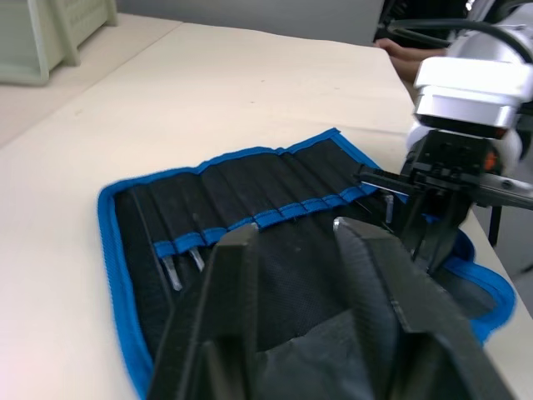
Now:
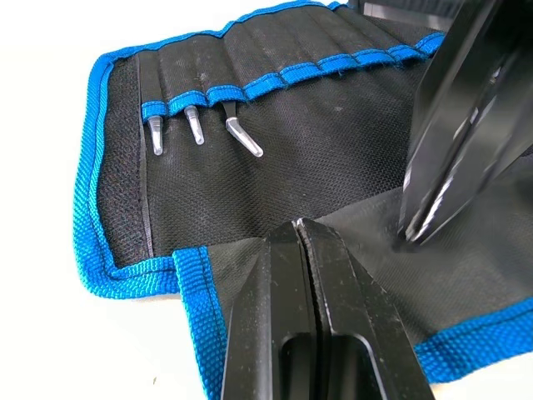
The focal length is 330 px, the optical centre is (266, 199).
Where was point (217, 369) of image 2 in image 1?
out of view
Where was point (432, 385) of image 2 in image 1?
out of view
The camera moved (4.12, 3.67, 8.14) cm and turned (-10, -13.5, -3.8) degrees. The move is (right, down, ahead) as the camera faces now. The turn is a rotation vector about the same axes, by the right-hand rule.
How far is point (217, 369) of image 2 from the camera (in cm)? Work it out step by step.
In image 1: out of view, so can't triangulate
Estimated depth ≈ 7.6 cm
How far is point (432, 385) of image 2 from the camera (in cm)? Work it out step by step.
In image 1: out of view, so can't triangulate
Estimated depth ≈ 7.6 cm
